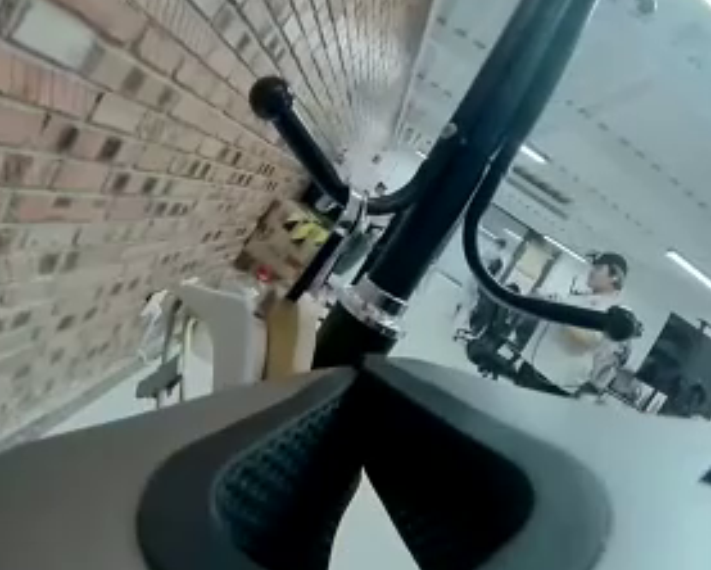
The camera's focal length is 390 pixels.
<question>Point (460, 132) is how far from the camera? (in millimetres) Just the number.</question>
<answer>217</answer>
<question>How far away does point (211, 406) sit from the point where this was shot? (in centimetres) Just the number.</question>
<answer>8.9</answer>
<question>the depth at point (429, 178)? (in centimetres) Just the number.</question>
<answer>22.5</answer>
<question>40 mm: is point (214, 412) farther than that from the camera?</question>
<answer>Yes.</answer>
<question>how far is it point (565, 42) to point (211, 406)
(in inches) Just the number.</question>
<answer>10.6</answer>
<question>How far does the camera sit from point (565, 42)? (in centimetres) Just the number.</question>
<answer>19.7</answer>
